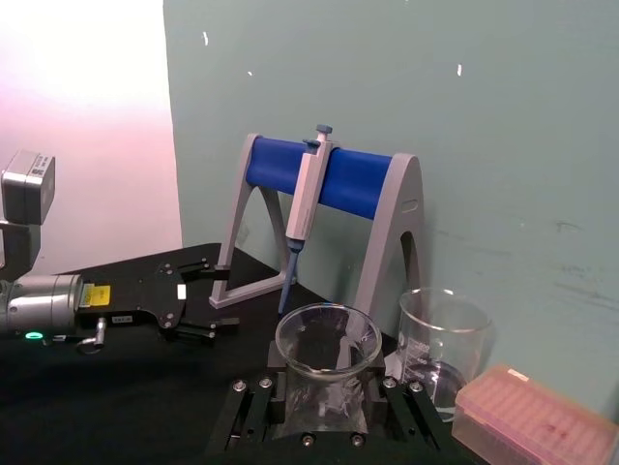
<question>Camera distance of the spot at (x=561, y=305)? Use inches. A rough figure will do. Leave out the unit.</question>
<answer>15</answer>
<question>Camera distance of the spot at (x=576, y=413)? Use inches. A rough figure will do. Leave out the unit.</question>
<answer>14</answer>
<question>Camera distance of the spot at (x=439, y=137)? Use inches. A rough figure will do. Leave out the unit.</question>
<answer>17</answer>
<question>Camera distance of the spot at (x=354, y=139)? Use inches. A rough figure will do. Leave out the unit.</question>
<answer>21</answer>
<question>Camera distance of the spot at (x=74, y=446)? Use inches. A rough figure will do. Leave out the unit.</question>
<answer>14</answer>
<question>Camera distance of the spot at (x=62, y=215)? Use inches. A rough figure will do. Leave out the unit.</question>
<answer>37</answer>
